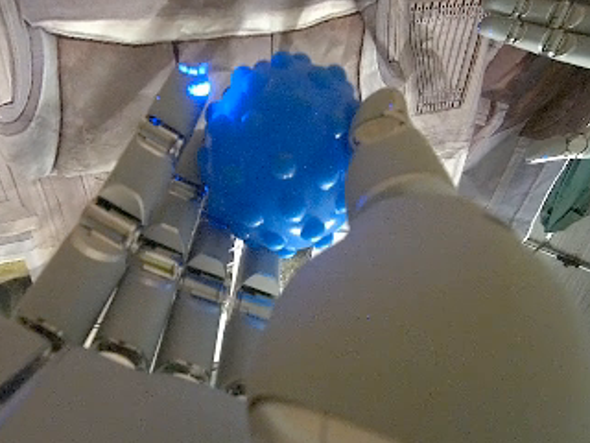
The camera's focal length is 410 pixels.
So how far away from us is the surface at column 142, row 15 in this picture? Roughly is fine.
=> ~54cm
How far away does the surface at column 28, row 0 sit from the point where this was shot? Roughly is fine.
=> ~44cm
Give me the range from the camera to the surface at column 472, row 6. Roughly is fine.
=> ~85cm
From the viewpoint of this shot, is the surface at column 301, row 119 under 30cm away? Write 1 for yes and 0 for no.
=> 1
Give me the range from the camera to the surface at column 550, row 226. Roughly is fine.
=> ~199cm
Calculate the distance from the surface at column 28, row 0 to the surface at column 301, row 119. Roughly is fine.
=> ~47cm
